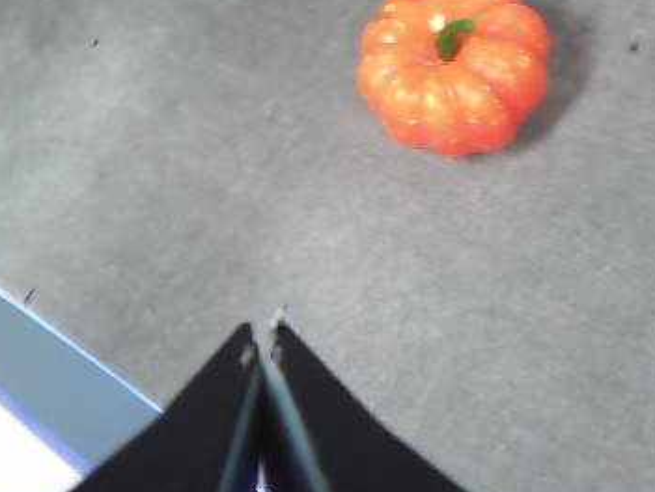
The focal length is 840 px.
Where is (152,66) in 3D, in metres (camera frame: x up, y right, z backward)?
(0.104, -0.101, -0.475)

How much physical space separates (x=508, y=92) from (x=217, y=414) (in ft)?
0.927

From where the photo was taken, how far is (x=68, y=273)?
1.478 feet

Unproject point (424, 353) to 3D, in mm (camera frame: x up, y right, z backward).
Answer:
(-47, 42, -377)

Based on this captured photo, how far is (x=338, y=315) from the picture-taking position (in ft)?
1.296

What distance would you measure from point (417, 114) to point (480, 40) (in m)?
0.040

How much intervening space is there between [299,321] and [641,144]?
0.170m

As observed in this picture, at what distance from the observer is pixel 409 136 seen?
374mm

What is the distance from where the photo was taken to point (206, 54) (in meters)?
0.465

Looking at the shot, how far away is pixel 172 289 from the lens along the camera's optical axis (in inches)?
16.82

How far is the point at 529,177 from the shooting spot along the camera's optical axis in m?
0.385

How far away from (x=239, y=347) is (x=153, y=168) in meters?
0.348

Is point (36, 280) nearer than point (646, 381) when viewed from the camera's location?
No

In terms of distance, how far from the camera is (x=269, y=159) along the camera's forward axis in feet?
1.415

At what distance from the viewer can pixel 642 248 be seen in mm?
360

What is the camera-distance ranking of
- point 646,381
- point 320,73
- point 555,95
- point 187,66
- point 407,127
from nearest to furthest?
point 646,381 → point 407,127 → point 555,95 → point 320,73 → point 187,66

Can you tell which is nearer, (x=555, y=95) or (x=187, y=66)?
(x=555, y=95)

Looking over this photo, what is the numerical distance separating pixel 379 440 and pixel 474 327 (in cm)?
28.5

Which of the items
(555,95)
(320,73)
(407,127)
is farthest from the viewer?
(320,73)

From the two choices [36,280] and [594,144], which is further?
[36,280]

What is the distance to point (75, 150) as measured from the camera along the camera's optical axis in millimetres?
475

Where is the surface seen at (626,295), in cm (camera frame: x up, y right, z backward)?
(-2.0, 12.1, -35.7)

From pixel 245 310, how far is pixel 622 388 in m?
0.169
